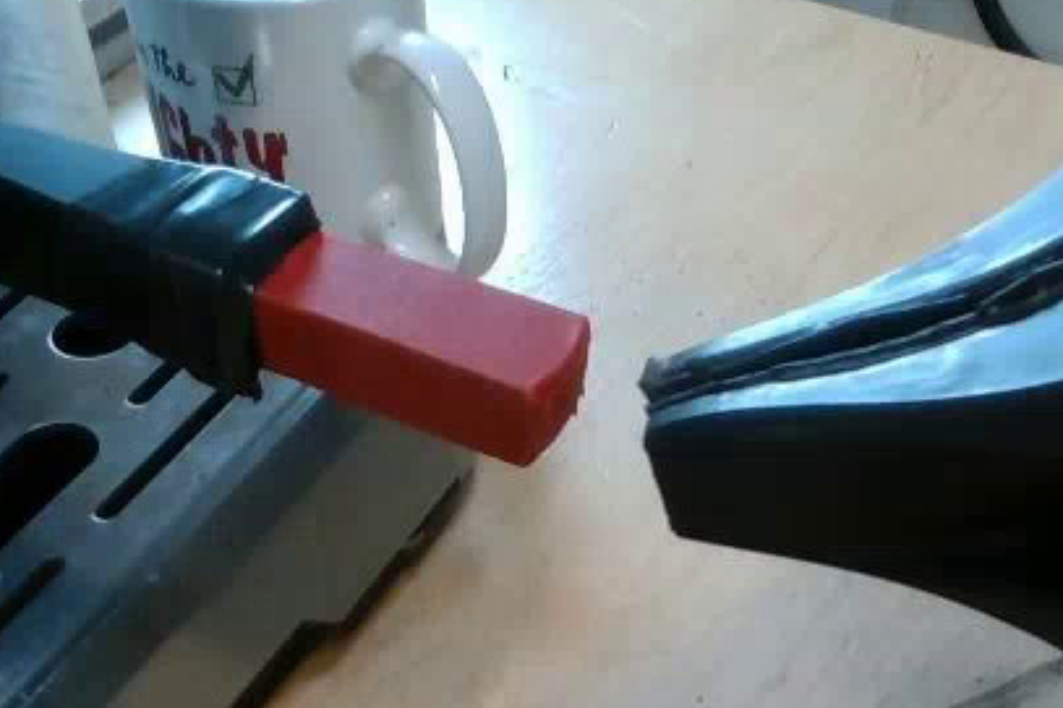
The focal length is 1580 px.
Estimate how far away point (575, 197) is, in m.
0.525
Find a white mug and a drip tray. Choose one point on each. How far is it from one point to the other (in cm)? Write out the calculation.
White mug: at (278, 30), depth ≈ 41.7 cm
Drip tray: at (121, 531), depth ≈ 33.0 cm
Gap across the image ≈ 13.4 cm
Depth gap = 41.7 - 33.0 = 8.7 cm
Straight-line distance = sqrt(gap across the image^2 + depth gap^2) = sqrt(13.4^2 + 8.7^2) = 16.0 cm
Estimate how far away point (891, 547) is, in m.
0.210
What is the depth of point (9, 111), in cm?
46.9
